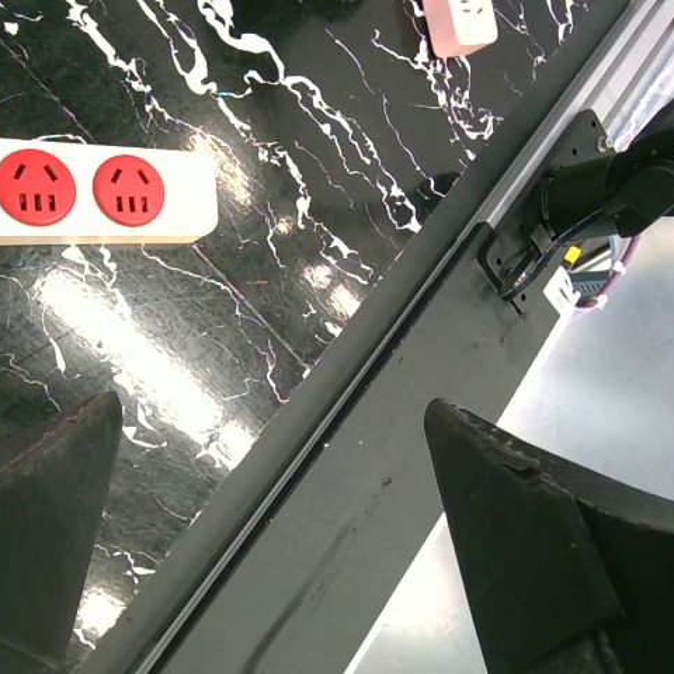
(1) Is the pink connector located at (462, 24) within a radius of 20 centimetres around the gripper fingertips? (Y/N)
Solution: N
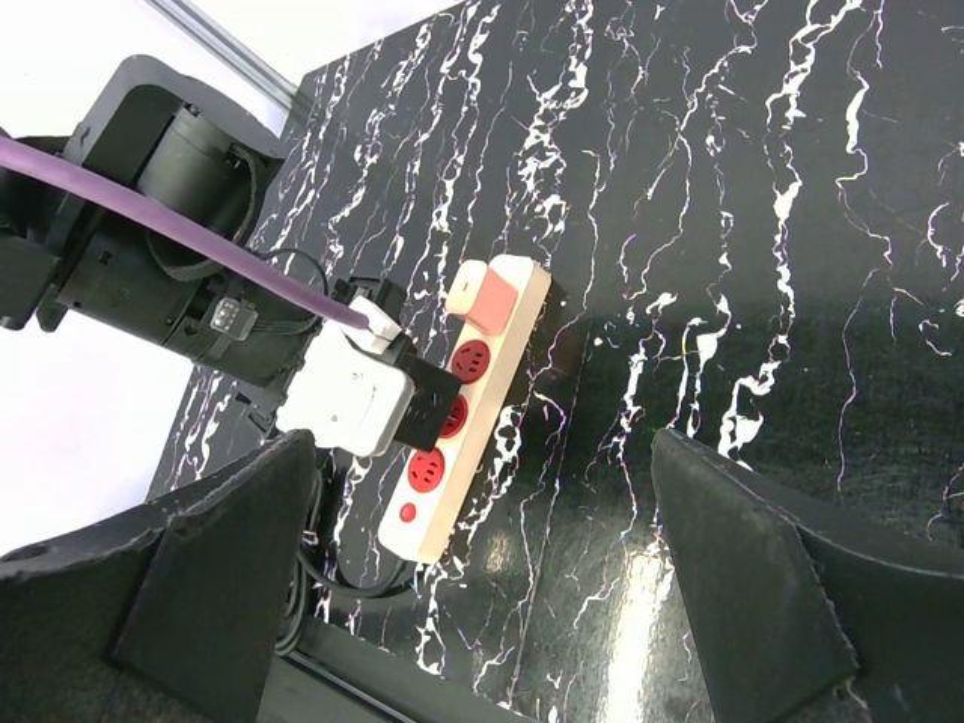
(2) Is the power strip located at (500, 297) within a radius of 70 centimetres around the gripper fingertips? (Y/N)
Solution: Y
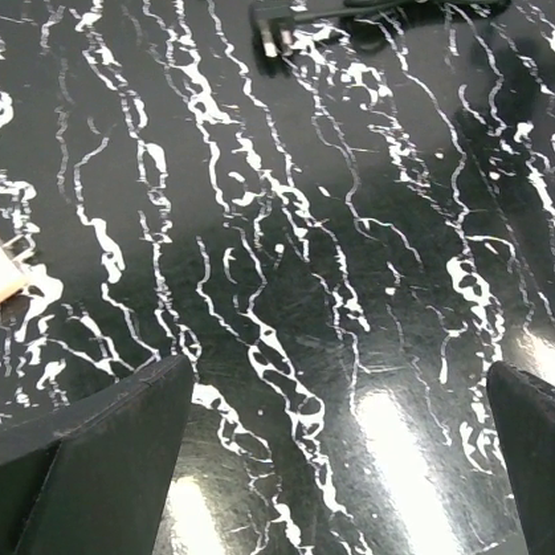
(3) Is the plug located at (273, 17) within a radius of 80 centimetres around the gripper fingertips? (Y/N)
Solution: Y
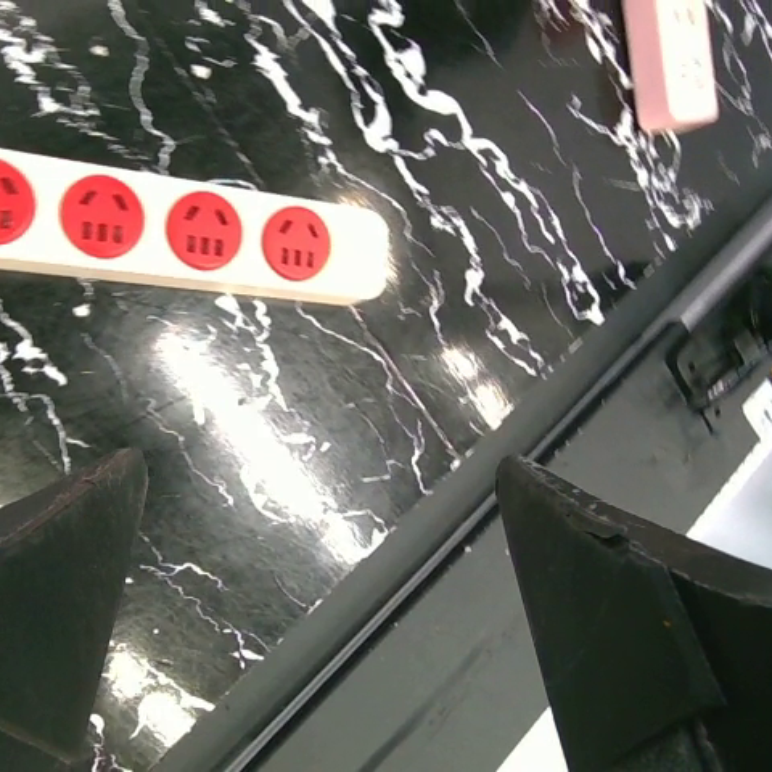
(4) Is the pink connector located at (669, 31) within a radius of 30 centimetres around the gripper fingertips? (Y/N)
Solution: N
